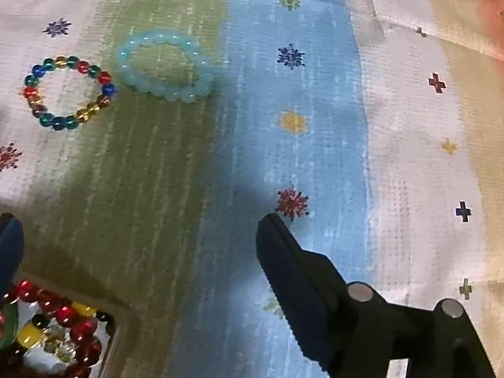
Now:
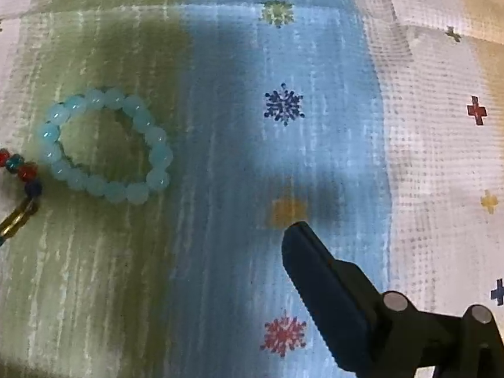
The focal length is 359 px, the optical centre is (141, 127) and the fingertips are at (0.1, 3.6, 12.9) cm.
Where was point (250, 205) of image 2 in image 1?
[266, 113]
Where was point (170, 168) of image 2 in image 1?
[211, 84]
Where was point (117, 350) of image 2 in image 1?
[162, 209]
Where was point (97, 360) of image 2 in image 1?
[144, 218]
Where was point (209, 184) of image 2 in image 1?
[238, 96]
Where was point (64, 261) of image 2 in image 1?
[127, 141]
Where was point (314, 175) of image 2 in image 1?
[311, 102]
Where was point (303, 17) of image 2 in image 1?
[307, 6]
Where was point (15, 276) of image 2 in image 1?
[83, 152]
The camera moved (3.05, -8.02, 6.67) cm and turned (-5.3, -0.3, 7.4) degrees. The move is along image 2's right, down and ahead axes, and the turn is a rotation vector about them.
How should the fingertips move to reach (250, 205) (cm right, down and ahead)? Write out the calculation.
Match in image 1: (266, 113)
Lens distortion: small
Without the rotation = (266, 113) rotated by (5.3, 0.3, -7.4) degrees = (264, 63)
Disparity in y = 63 - 205 = -142 px
Pixels from centre = 63 - 127 = -64 px
Depth = (focal length * move down - pixels from centre * move ahead) / disparity = (359 * (-8.02) - (-64) * 6.67) / (-142) = (-2879.18 - (-426.88)) / (-142) = -2452.3 / (-142) = 17.3 cm
Right of the camera: about 5.5 cm
Down from the camera: about 4.0 cm
From the fingertips = (right, down, depth) - fingertips = (5.5, 4.0, 17.3) - (0.1, 3.6, 12.9) = (5.4, 0.4, 4.4) cm
Between the fingers? no
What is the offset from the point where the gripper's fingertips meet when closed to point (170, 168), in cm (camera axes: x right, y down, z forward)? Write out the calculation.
Match in image 1: (211, 84)
Lens distortion: small
Without the rotation = (211, 84) rotated by (5.3, 0.3, -7.4) degrees = (206, 41)
Disparity in y = 41 - 168 = -127 px
Pixels from centre = 41 - 127 = -86 px
Depth = (focal length * move down - pixels from centre * move ahead) / disparity = (359 * (-8.02) - (-86) * 6.67) / (-127) = (-2879.18 - (-573.62)) / (-127) = -2305.56 / (-127) = 18.2 cm
Right of the camera = (x - centre x) * depth / focal length = (170 - 141) * 18.2 / 359 = 1.5 cm
Down from the camera = (y - centre y) * depth / focal length = (168 - 127) * 18.2 / 359 = 2.1 cm
From the fingertips = (right, down, depth) - fingertips = (1.5, 2.1, 18.2) - (0.1, 3.6, 12.9) = (1.4, -1.5, 5.3) cm
Between the fingers? no
